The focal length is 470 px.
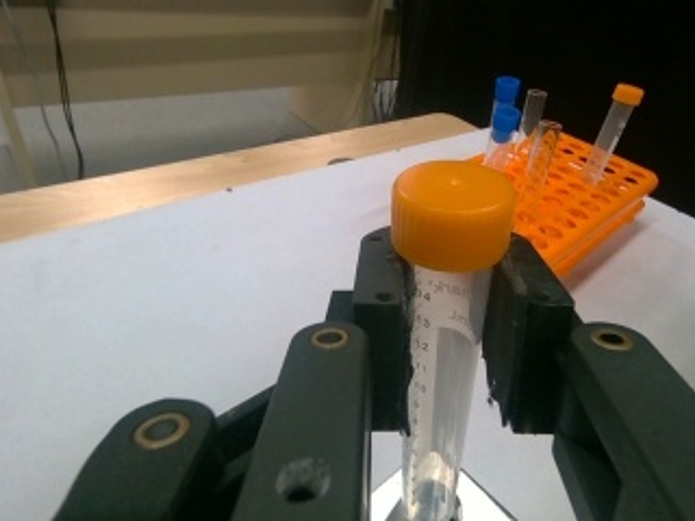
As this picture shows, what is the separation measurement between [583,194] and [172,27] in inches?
53.37

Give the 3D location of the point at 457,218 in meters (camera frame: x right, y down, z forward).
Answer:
(0.019, -0.007, 0.079)

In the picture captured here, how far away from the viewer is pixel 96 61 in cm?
132.9

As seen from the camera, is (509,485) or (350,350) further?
(509,485)

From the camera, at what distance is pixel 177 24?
1376 mm

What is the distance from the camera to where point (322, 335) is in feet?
0.245

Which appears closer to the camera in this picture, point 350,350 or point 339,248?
point 350,350

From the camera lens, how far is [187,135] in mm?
1967

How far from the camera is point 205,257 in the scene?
340 millimetres

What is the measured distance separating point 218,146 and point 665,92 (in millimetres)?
1542

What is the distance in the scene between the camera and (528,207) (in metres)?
0.348

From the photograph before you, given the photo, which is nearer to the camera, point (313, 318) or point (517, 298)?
point (517, 298)

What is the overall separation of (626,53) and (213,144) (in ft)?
4.902

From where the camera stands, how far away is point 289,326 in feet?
0.964

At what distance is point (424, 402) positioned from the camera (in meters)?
0.099

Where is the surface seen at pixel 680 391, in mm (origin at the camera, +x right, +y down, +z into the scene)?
(43, 17, 57)

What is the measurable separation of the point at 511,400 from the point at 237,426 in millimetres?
47
